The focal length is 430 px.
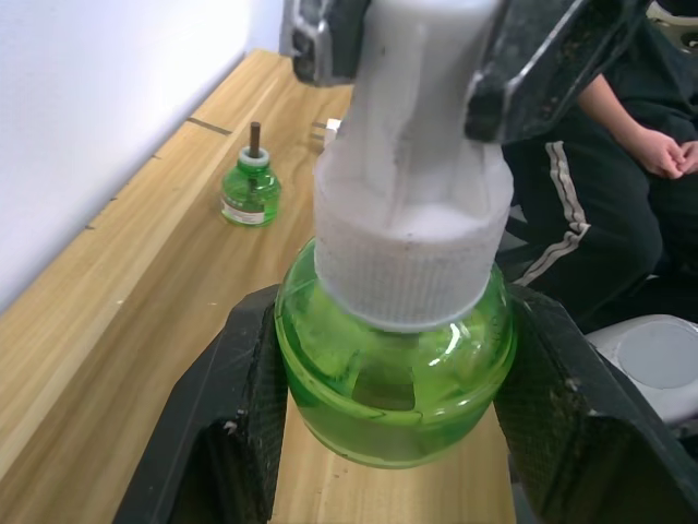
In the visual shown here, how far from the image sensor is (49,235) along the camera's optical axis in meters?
0.277

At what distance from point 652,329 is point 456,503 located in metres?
0.229

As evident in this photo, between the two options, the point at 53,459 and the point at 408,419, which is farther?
the point at 53,459

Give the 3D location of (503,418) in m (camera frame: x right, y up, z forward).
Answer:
(0.028, -0.029, 0.079)

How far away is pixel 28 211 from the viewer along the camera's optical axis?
25.6 cm

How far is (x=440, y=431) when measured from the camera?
0.070 metres

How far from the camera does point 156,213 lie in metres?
0.301

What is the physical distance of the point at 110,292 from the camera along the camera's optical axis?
246 mm

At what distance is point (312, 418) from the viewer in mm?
75

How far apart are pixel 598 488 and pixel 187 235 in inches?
10.87

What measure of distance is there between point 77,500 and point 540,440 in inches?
7.41

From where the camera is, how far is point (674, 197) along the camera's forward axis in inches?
33.30

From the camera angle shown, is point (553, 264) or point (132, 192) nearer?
point (132, 192)

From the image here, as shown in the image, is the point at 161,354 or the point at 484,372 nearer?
the point at 484,372

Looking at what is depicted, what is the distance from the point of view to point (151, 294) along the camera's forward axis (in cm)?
25.0

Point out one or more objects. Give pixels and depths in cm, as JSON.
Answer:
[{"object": "new bottle", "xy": [395, 372], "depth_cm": 6.4}, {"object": "ribbed cap", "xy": [413, 251], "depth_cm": 5.4}]

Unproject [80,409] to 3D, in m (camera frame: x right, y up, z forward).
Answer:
(-0.124, -0.069, 0.197)
